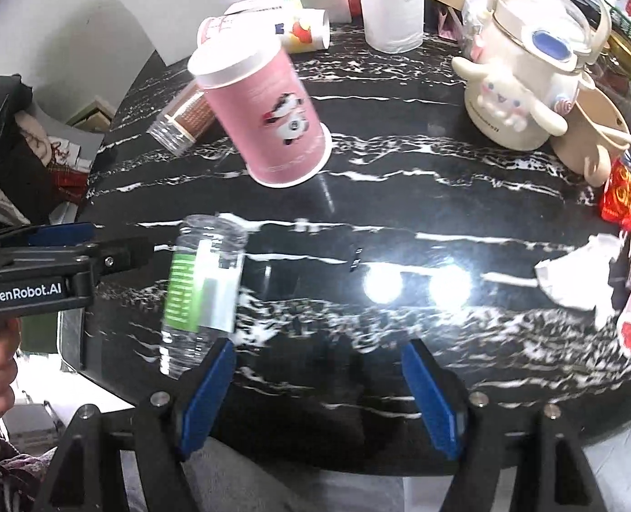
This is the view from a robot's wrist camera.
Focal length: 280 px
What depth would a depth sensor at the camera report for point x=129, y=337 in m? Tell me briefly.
Looks like 0.262 m.

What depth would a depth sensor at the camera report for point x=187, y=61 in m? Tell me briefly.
Looks like 0.376 m.

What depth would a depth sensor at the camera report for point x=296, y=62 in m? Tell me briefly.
Looks like 0.305 m.

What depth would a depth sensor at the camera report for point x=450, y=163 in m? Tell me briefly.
Looks like 0.228 m.

